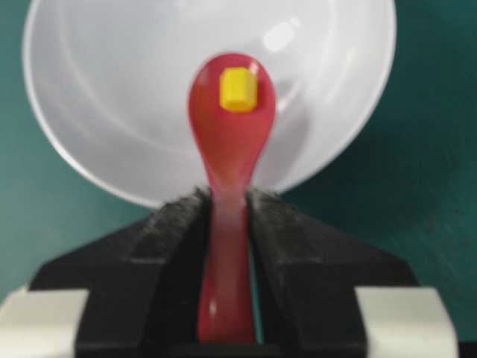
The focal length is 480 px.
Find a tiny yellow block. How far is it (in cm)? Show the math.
Position in the image: (238, 89)
Endpoints: (238, 113), (239, 67)
Size in pixels = √((239 − 238)² + (113 − 67)²) = 46 px
Actual size ≈ 1.8 cm
Depth = focal length × actual size / size in pixels = 480 × 1.8 / 46 = 18.8 cm
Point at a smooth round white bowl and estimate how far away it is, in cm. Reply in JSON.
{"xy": [112, 112], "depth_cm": 24.1}
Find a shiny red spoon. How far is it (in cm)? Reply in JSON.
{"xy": [229, 142], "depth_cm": 17.5}
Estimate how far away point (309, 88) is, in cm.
23.1
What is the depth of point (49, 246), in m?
0.098
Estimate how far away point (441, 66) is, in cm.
24.4
